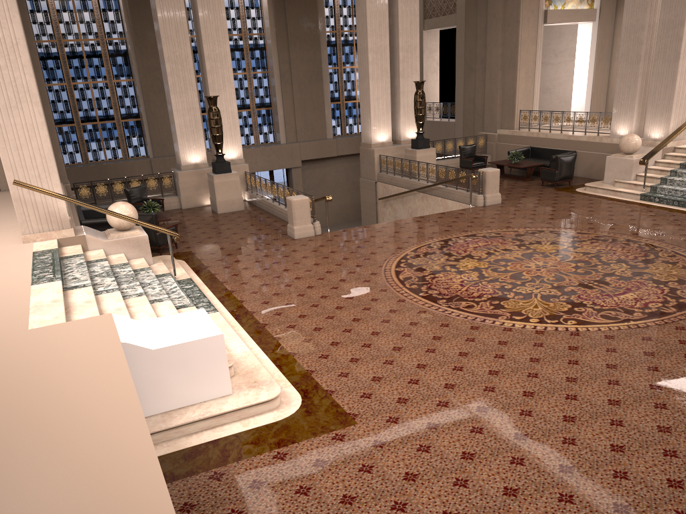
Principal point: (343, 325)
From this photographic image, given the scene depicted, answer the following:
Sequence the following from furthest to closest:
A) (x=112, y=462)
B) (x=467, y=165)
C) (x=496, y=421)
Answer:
(x=467, y=165), (x=496, y=421), (x=112, y=462)

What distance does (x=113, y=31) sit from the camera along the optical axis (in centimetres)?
2044

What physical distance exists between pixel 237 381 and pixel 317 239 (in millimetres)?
6343

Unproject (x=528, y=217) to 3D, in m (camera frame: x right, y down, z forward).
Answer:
(3.99, -2.29, 12.66)

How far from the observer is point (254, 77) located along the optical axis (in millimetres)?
22961

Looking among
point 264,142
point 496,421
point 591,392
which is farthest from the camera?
point 264,142

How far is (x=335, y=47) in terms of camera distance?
23905 mm

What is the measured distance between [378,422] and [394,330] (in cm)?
216

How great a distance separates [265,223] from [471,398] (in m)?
8.98

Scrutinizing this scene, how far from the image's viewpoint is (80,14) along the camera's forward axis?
782 inches

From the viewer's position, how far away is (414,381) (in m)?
6.27

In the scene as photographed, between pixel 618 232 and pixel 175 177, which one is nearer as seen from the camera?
pixel 618 232

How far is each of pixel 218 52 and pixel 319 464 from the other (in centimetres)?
1353

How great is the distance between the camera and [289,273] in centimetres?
1005

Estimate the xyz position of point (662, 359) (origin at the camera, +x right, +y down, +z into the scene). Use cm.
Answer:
(346, 38, 639)

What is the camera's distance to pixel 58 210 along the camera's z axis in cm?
911

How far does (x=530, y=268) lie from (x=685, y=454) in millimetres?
5115

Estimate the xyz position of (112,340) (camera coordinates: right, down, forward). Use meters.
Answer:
(-2.07, 0.14, 5.31)

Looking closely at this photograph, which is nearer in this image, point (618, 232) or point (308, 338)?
point (308, 338)

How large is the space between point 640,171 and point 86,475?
14.6 meters

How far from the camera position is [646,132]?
14.8 metres

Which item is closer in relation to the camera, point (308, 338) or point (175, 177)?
point (308, 338)

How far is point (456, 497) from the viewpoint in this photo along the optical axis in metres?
4.53
